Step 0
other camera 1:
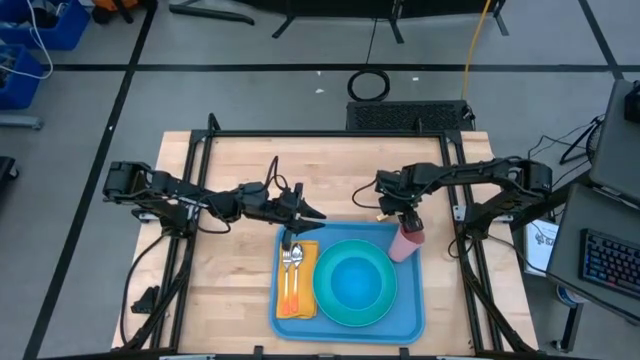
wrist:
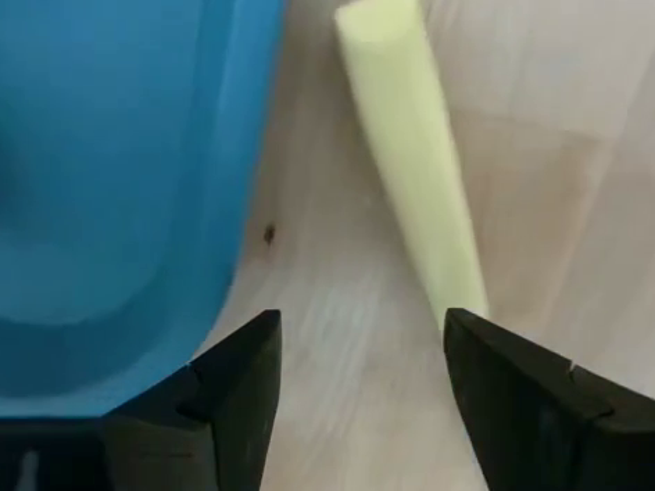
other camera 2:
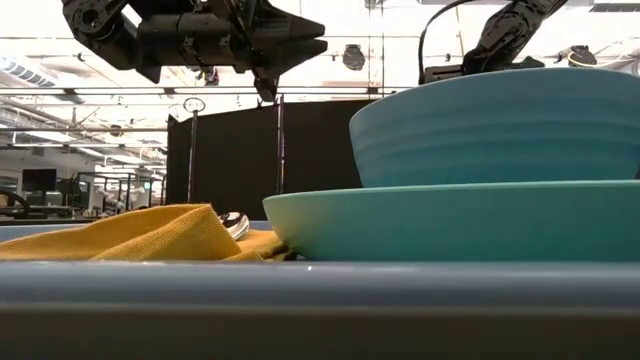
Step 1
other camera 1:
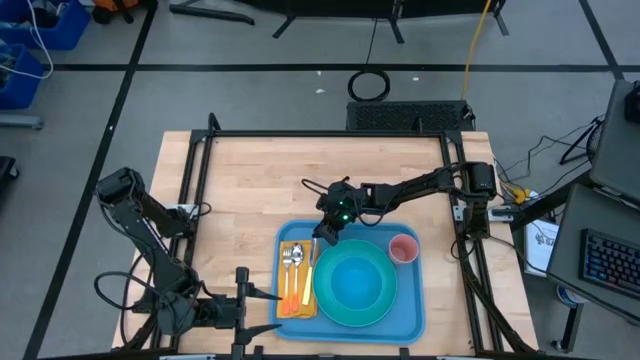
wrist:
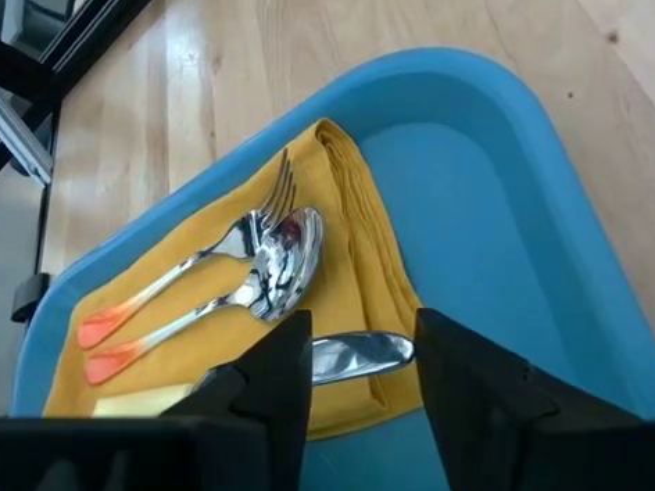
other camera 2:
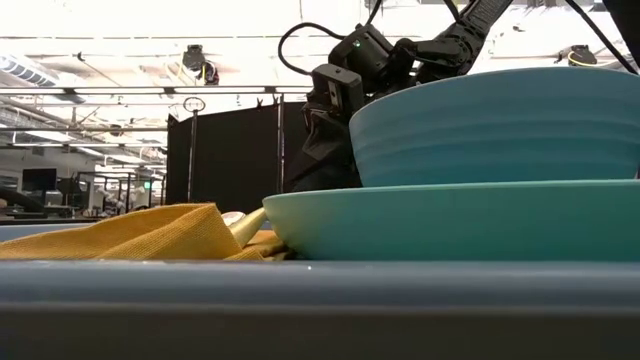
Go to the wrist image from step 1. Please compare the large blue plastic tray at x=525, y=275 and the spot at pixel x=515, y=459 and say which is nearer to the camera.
The spot at pixel x=515, y=459, by the look of it.

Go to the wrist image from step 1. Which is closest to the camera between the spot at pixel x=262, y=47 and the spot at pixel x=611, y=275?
The spot at pixel x=611, y=275 is nearer.

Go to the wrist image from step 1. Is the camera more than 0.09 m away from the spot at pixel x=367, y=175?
yes

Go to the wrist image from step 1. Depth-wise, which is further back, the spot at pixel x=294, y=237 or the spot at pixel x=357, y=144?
Looks like the spot at pixel x=357, y=144.

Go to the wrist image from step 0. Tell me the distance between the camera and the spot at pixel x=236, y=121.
Roughly 0.097 m from the viewpoint.

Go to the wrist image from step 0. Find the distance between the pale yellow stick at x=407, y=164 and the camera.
Close to 0.111 m.

